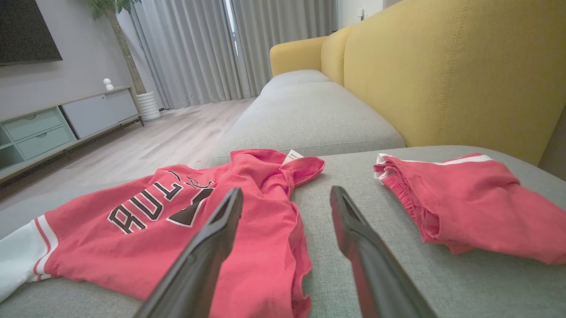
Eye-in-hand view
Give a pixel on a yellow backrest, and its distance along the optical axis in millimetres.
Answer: (442, 70), 458 millimetres
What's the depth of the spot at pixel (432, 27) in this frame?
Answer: 469 millimetres.
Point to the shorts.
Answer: (464, 207)
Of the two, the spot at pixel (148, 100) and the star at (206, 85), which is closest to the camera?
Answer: There isn't a star in this view.
